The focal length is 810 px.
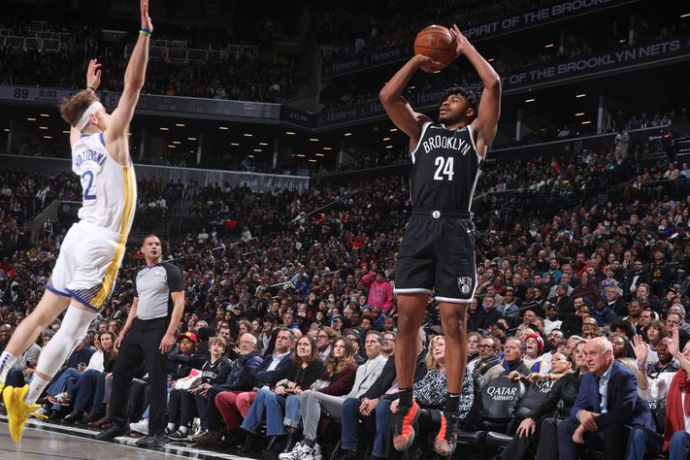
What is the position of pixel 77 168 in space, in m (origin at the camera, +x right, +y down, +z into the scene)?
(-1.74, -0.40, 5.30)

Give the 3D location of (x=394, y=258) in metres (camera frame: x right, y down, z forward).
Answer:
(1.13, 0.65, 18.49)

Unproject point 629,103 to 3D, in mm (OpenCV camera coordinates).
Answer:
(10276, -4577, 29123)

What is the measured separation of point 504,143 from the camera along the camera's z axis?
103 feet

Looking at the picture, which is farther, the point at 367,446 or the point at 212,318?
the point at 212,318

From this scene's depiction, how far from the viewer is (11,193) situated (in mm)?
32053

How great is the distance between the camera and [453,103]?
207 inches

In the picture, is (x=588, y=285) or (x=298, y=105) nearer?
(x=588, y=285)

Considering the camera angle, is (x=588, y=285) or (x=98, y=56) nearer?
(x=588, y=285)

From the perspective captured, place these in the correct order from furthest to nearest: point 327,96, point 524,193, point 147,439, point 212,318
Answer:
1. point 327,96
2. point 524,193
3. point 212,318
4. point 147,439

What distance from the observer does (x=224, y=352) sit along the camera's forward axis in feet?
33.6

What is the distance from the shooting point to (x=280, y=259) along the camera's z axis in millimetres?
22993

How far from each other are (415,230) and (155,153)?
35603 mm

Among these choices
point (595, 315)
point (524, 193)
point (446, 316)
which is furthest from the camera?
point (524, 193)

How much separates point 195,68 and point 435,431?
32.3 metres

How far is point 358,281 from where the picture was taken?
16.5 meters

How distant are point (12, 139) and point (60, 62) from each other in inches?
187

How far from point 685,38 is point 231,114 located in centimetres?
1902

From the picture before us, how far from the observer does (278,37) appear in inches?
1625

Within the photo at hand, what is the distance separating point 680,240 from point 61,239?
2136cm

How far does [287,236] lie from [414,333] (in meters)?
22.2

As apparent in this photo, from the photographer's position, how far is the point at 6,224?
29.3 meters

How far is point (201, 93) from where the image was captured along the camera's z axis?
36073 mm
